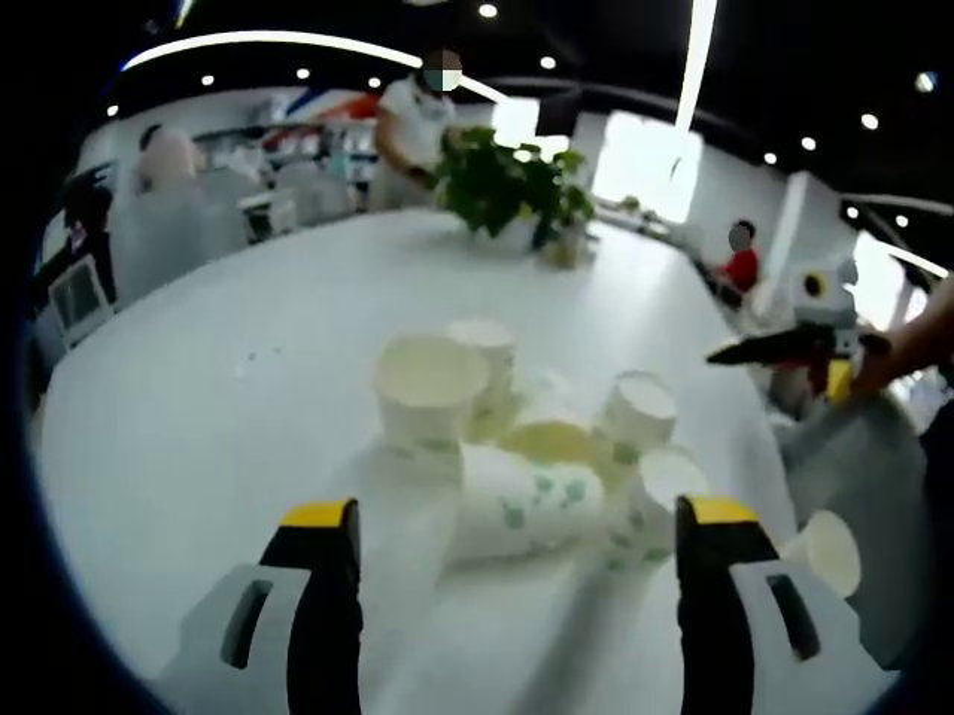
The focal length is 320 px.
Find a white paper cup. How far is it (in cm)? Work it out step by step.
Pixel: (428, 379)
Endpoints: (375, 374), (469, 415)
Size in the image = √((469 − 375)² + (415 − 374)²) = 103 px
Real size ≈ 6.2 cm
Depth = focal length × real size / size in the image = 320 × 6.2 / 103 = 19.3 cm
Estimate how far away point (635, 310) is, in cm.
57.4
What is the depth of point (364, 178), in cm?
417.7
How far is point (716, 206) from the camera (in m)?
3.701
